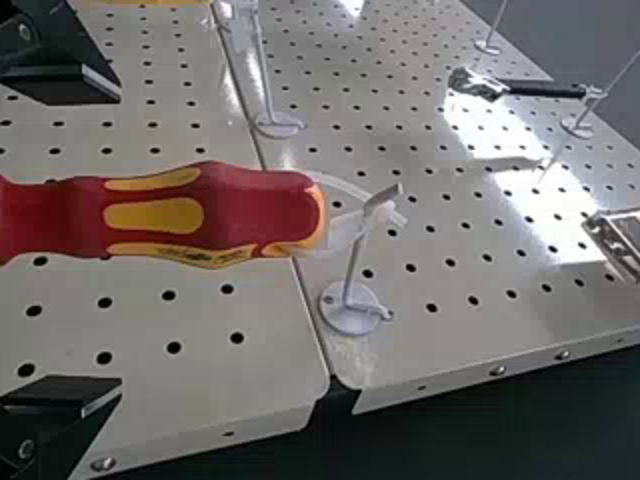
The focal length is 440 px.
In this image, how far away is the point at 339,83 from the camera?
40.2cm

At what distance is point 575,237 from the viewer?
1.043 ft

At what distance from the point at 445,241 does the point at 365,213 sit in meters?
0.145

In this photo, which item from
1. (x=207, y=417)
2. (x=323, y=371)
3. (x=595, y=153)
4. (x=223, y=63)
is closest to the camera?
(x=207, y=417)

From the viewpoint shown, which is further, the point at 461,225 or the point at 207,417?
the point at 461,225

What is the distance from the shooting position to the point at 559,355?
0.842 ft

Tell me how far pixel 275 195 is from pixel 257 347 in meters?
0.102

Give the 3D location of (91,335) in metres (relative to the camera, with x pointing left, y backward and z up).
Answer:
(0.102, -0.193, -0.043)

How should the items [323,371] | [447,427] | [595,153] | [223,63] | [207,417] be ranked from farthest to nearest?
[595,153] → [223,63] → [447,427] → [323,371] → [207,417]

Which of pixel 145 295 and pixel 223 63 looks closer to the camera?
pixel 145 295

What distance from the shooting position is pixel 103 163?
0.267 meters

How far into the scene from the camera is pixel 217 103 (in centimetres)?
33.8

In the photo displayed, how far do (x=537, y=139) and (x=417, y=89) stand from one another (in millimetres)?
124

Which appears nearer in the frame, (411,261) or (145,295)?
(145,295)

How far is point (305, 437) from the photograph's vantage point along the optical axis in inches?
8.30

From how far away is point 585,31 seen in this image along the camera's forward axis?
3.288 feet

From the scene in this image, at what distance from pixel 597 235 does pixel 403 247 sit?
0.422ft

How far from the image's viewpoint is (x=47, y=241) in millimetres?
115

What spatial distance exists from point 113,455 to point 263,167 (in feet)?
0.636

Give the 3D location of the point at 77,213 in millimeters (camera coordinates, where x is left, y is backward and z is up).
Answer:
(65, -115, 7)

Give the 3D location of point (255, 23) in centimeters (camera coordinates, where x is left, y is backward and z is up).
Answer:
(4.2, -27.8, 14.0)

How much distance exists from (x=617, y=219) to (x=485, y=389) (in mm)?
141

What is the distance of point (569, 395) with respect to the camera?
259 mm
